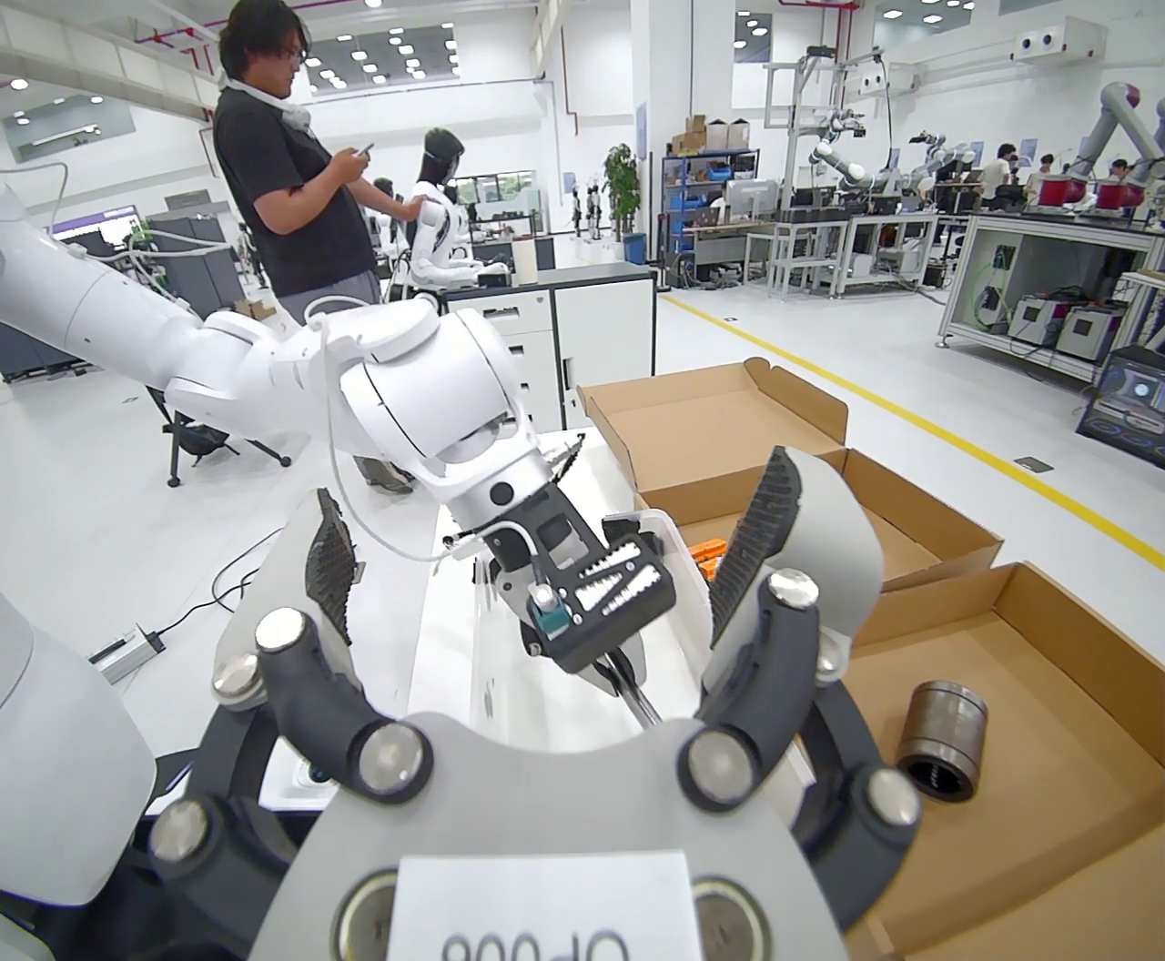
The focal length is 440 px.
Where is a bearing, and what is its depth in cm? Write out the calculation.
Location: (941, 741)
Endpoints: (933, 797), (952, 682)
Size in the image = √((952 − 933)² + (797 − 682)²) = 117 px
Physical size ≈ 8.2 cm
Depth = focal length × physical size ÷ size in the image = 440 × 8.2 ÷ 117 = 30.8 cm
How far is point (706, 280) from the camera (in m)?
5.351
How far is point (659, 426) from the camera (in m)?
0.678
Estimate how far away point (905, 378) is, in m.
2.635
